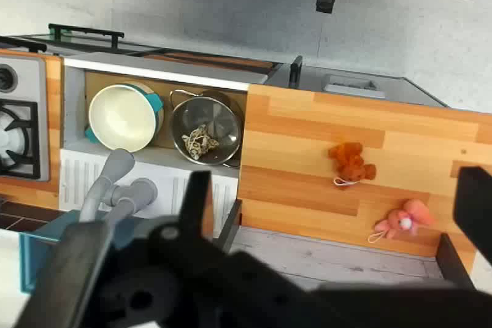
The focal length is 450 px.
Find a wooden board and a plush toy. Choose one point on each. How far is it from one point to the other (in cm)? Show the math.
Wooden board: at (424, 140), depth ≈ 69.3 cm
Plush toy: at (353, 170), depth ≈ 67.7 cm
Difference in the image plane ≈ 12.1 cm
Depth difference = 69.3 − 67.7 = 1.6 cm
Straight-line distance = √(difference in the image plane² + depth difference²) = √(12.1² + 1.6²) = 12.2 cm
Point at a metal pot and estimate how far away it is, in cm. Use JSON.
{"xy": [205, 110], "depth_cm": 84.5}
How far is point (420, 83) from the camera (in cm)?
121.2
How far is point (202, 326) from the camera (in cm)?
9.7
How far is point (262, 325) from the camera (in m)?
0.079
